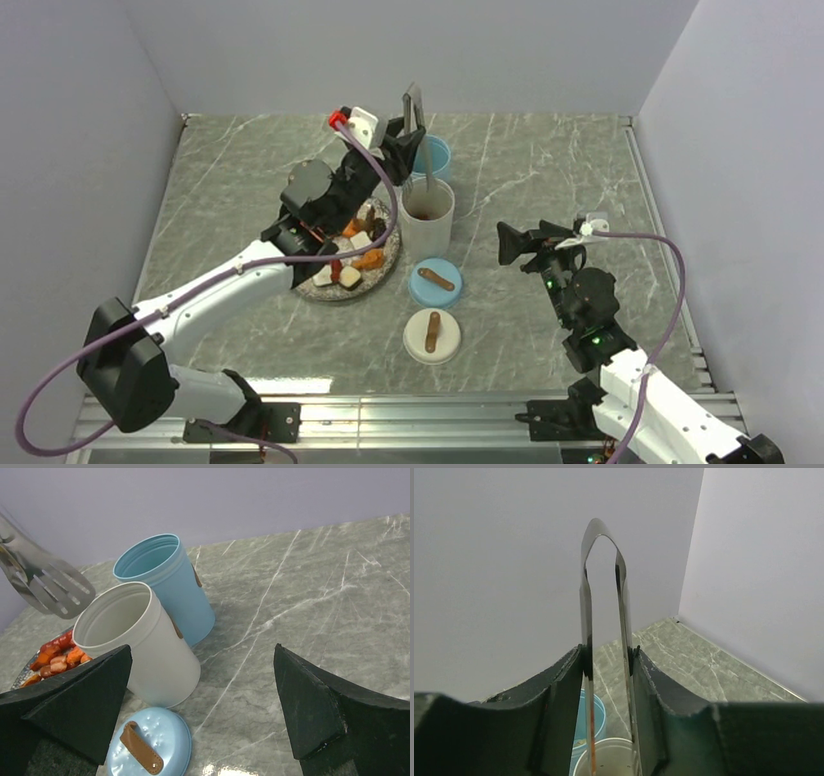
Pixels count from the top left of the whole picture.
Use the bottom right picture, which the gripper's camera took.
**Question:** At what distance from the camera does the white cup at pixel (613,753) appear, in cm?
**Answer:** 35.8

